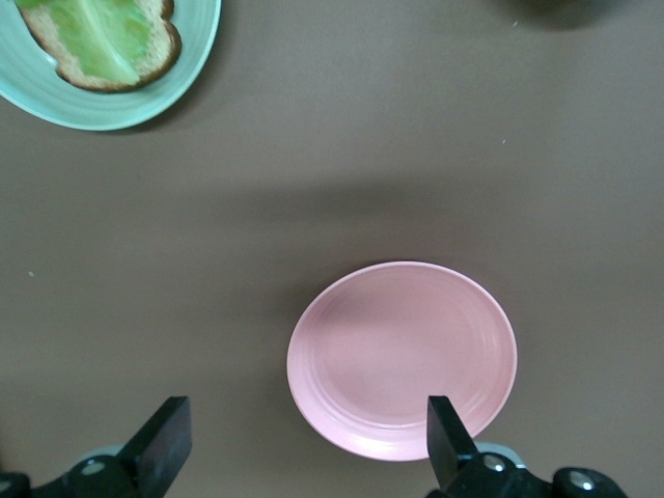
### Estimate the gripper-frame move that brings the fingertips to the blue plate at x=31, y=85. (in centimeters) Round it. Number only. Positive means right and up and forward.
-21, +17, +15

### How far back from the lens is the pink plate at x=395, y=334? (in centimeters) Round it. Number only.
36

### Tell me which way, left or right, the TCP should go for the pink plate at x=395, y=334.
right

